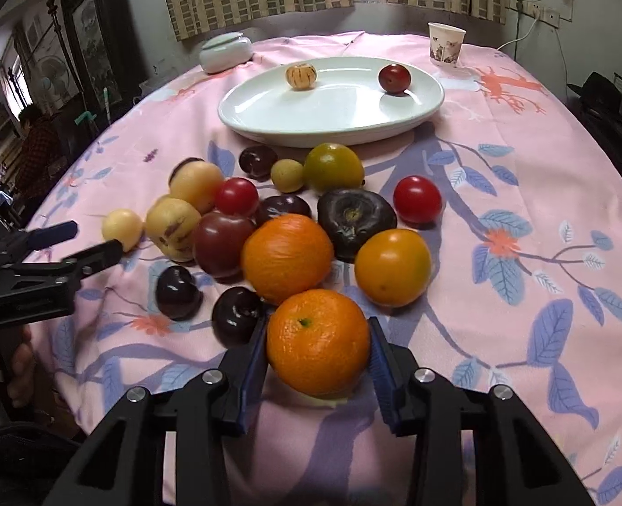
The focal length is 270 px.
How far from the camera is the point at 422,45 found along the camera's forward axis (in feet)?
1.506

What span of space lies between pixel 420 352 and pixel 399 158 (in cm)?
15.7

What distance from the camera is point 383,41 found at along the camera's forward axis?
494 mm

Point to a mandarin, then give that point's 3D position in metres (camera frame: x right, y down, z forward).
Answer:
(318, 341), at (0.003, 0.033, 0.097)

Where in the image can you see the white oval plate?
(279, 127)

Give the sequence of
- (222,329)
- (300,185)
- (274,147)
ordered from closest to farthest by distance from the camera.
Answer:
(222,329)
(300,185)
(274,147)

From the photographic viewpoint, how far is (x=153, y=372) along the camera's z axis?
0.102 meters

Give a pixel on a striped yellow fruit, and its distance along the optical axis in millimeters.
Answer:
(300,76), 299 millimeters

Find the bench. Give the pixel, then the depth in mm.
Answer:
[521, 154], 183 mm

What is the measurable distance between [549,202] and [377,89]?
24.7 centimetres

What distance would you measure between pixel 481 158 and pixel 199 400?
0.823 feet

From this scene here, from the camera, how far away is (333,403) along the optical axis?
109 mm

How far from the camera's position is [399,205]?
160 mm

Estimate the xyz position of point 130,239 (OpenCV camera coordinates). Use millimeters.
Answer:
(-149, -11, 188)

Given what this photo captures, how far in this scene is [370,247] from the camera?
128 millimetres

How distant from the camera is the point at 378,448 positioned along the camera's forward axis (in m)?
0.076

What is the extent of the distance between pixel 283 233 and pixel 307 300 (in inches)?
1.25

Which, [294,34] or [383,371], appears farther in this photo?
[294,34]

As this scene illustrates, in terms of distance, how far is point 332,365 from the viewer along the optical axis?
9.4 cm

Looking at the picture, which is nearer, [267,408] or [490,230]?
[267,408]

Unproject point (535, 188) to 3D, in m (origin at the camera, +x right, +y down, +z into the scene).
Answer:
(0.190, -0.056, 0.166)
